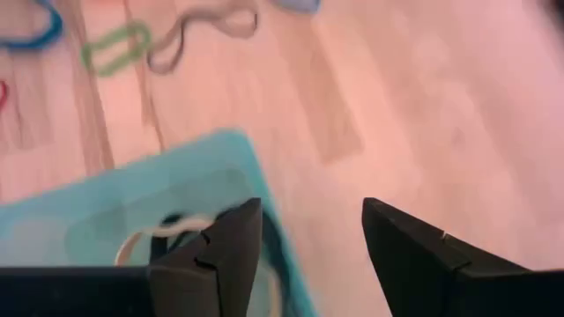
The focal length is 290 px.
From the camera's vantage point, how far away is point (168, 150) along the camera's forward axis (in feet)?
0.881

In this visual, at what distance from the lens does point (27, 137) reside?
0.853 ft

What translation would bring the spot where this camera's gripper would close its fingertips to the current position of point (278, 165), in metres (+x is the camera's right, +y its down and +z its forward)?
(-0.015, -0.013, 0.164)

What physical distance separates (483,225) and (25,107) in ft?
1.484

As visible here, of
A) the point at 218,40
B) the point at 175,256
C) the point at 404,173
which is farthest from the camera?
the point at 218,40

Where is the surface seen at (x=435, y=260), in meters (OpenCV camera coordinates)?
(0.034, 0.022, 0.063)

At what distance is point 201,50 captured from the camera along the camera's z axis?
0.298 m

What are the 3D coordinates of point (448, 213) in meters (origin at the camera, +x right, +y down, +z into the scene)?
(0.160, 0.052, 0.275)

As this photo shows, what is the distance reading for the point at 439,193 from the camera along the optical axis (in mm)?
280

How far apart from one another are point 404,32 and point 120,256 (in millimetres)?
362

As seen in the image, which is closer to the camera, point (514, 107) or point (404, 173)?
point (404, 173)

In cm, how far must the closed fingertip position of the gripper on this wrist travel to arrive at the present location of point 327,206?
16.3

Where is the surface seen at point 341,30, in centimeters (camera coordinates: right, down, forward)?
(6.5, -14.6, 31.9)

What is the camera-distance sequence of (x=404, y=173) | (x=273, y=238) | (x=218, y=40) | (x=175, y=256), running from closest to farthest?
(x=175, y=256) → (x=273, y=238) → (x=404, y=173) → (x=218, y=40)

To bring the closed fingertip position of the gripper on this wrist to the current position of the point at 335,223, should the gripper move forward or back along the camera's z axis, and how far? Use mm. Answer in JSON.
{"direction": "forward", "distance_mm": 155}

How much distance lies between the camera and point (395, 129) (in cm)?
29.4

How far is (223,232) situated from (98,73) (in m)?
0.287

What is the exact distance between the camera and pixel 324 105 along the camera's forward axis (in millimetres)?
294

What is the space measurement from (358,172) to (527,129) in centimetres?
19.9

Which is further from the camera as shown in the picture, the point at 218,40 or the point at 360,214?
the point at 218,40

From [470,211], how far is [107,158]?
0.349 meters

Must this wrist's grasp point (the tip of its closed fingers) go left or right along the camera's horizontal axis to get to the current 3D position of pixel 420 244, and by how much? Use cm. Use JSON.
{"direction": "right", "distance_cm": 2.3}

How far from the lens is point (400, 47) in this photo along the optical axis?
320mm

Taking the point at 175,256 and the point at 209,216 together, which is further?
the point at 209,216

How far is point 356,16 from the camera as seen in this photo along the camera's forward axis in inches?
12.81

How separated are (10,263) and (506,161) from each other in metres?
0.469

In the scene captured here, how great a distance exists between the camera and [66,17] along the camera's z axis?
0.294 m
